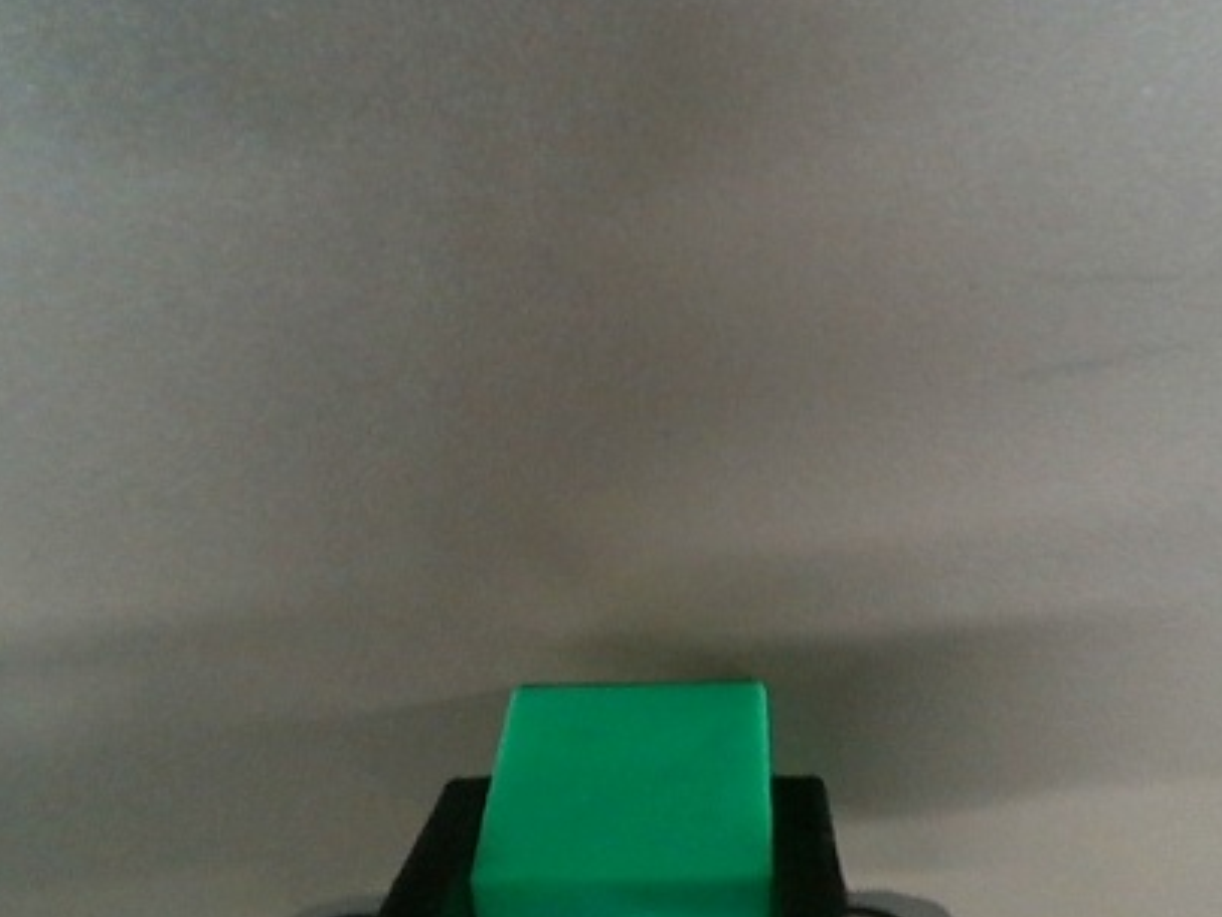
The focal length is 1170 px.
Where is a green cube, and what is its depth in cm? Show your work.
Pixel: (632, 882)
Edge pixels: (472, 883), (770, 878)
Apparent size = sqrt((770 - 472)^2 + (883 - 878)^2) = 298 px
Actual size ≈ 3.3 cm
Depth = focal length * actual size / apparent size = 1170 * 3.3 / 298 = 13.0 cm
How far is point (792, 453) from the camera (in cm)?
14.8
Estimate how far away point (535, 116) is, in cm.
13.0
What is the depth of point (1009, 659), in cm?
16.1
